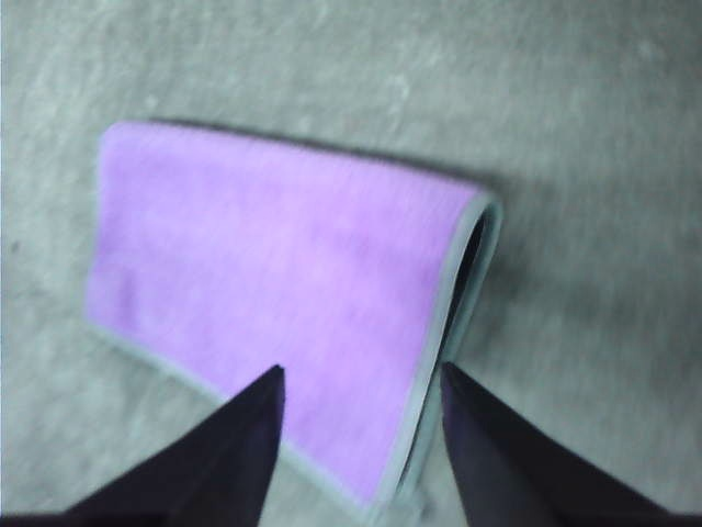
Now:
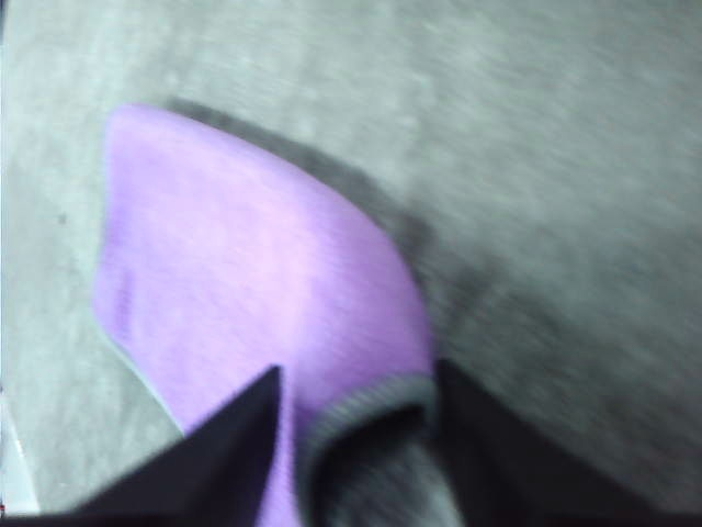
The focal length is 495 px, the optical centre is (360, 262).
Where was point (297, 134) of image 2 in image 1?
[295, 130]
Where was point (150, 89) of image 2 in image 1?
[123, 112]
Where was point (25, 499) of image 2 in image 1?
out of view
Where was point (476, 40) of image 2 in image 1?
[436, 51]
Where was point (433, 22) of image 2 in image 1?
[402, 41]
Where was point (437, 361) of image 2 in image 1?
moved
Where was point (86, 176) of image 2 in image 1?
[44, 200]
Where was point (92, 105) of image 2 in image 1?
[45, 134]
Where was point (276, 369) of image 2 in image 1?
on the gripper
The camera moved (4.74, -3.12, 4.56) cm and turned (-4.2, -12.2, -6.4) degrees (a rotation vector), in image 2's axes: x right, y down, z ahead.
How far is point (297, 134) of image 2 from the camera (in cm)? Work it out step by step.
Same point in image 1: (295, 130)
Lens distortion: small
With the camera's turn undone = (295, 130) rotated by (4.2, 12.2, 6.4) degrees = (418, 90)
Disparity in x = 418 - 297 = 121 px
Pixels from centre = 418 - 360 = 58 px
Depth = (focal length * move right - pixels from centre * move ahead) / disparity = (495 * 4.74 - 58 * 4.56) / 121 = (2346.3 - 264.48) / 121 = 2081.82 / 121 = 17.2 cm
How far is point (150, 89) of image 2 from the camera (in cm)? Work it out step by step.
Same point in image 1: (123, 112)
Lens distortion: small
With the camera's turn undone = (123, 112) rotated by (4.2, 12.2, 6.4) degrees = (257, 65)
Disparity in x = 257 - 150 = 107 px
Pixels from centre = 257 - 360 = -103 px
Depth = (focal length * move right - pixels from centre * move ahead) / disparity = (495 * 4.74 - (-103) * 4.56) / 107 = (2346.3 - (-469.68)) / 107 = 2815.98 / 107 = 26.3 cm
